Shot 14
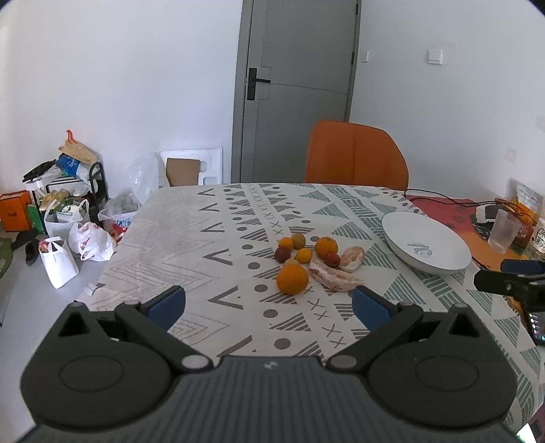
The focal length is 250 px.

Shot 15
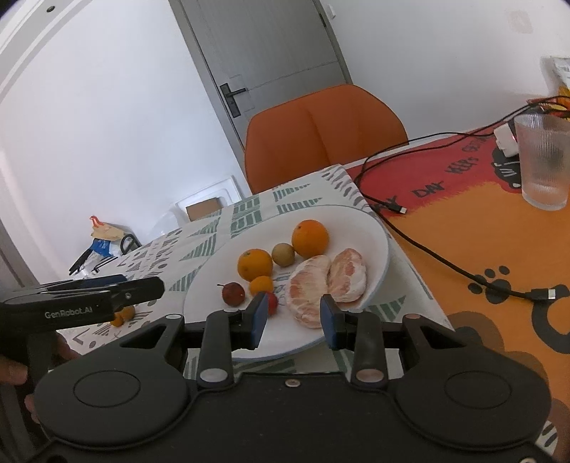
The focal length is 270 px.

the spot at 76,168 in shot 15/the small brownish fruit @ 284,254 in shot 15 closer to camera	The small brownish fruit @ 284,254 in shot 15
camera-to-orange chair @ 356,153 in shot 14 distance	96 cm
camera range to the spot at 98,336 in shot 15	32 cm
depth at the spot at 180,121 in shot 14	158 cm
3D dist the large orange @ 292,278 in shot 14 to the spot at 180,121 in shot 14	163 cm
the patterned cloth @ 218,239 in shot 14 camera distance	43 cm
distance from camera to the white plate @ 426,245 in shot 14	46 cm
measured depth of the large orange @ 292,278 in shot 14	32 cm
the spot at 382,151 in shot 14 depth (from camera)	95 cm
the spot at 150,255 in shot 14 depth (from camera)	37 cm
